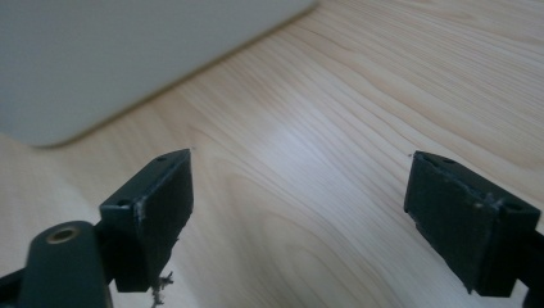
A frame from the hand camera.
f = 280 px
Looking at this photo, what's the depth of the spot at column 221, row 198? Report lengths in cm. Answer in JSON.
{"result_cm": 14.8}

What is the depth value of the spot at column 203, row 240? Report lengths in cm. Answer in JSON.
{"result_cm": 13.6}

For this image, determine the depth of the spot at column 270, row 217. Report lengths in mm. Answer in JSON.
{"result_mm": 140}

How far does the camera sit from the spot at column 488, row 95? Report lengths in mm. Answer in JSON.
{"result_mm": 172}

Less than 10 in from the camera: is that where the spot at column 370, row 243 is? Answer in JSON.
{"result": true}

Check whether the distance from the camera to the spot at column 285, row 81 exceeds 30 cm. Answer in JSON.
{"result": false}

